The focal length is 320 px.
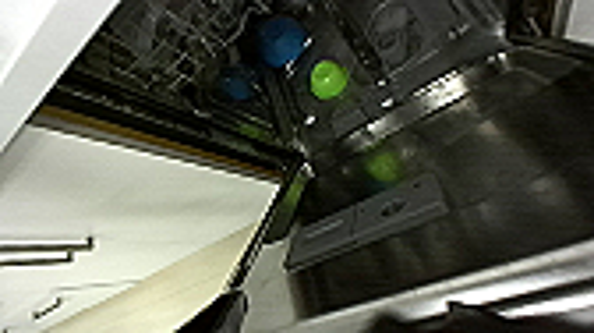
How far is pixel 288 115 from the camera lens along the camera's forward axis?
80.0 cm

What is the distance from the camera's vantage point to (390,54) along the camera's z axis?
69.0 cm

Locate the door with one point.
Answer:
(461,178)

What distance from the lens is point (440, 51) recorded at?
66.3cm

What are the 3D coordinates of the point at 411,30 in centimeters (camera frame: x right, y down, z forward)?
(24.2, -28.6, 66.9)

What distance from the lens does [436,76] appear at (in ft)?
2.102

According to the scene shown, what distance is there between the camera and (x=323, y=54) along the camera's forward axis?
2.555ft

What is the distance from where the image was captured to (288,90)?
81.3cm

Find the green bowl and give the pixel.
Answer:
(327, 79)

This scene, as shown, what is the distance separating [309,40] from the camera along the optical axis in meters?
0.785

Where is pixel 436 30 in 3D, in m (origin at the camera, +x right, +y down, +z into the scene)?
(0.299, -0.291, 0.679)

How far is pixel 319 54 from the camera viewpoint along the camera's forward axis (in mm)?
784

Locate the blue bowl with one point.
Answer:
(281,40)
